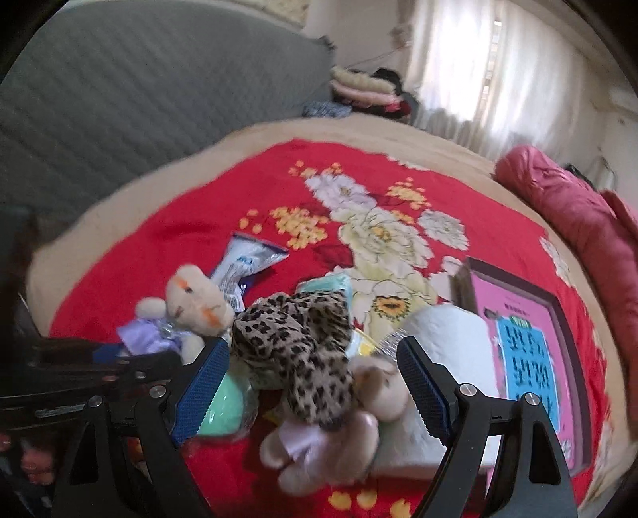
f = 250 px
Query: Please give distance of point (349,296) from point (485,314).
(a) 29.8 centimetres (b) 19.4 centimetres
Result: b
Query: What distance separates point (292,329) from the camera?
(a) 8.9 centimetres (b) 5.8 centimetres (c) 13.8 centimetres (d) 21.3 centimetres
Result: c
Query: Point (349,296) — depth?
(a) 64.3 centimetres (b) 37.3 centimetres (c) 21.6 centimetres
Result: c
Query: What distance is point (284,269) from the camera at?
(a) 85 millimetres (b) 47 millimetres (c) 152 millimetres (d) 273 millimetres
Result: d
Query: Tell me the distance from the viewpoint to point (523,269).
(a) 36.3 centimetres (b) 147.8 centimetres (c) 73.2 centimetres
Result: a
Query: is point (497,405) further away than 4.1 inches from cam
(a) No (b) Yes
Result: a
